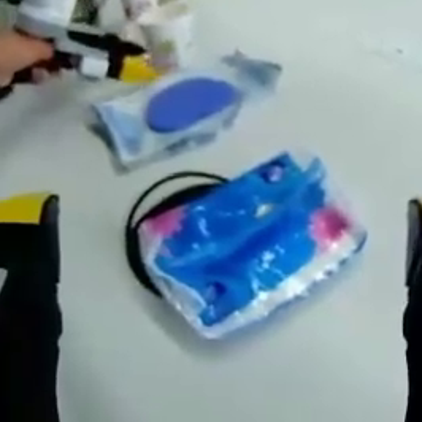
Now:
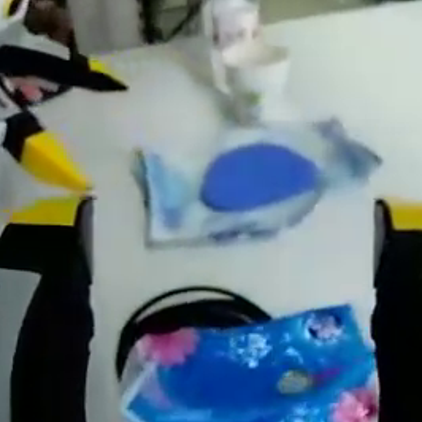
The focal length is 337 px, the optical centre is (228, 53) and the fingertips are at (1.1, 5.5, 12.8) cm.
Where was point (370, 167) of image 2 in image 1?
[274, 76]
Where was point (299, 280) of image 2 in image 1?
[244, 159]
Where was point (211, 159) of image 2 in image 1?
[148, 99]
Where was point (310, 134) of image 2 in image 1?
[220, 65]
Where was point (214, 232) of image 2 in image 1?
[168, 145]
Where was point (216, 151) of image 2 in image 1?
[150, 93]
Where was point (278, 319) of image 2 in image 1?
[238, 179]
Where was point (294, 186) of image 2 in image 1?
[219, 102]
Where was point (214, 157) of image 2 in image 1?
[151, 98]
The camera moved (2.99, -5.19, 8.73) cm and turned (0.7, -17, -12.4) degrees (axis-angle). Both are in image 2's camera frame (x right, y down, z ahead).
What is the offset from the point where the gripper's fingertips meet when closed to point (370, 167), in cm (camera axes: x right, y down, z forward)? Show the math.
In image 1: (274, 76)
Lens distortion: too large to triangulate
Depth by eye ≈ 28.5 cm
Right of the camera ≈ 13.4 cm
Down from the camera ≈ 10.8 cm
Offset = (right, down, depth) − fingertips = (13.4, 10.8, 28.5) − (1.1, 5.5, 12.8) = (12.3, 5.3, 15.7) cm
Between the fingers? no
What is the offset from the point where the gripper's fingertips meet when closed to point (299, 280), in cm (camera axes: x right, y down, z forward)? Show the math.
In image 1: (244, 159)
Lens distortion: too large to triangulate
Depth by eye ≈ 20.4 cm
Right of the camera ≈ 5.2 cm
Down from the camera ≈ 16.8 cm
Offset = (right, down, depth) − fingertips = (5.2, 16.8, 20.4) − (1.1, 5.5, 12.8) = (4.1, 11.3, 7.6) cm
Between the fingers? no
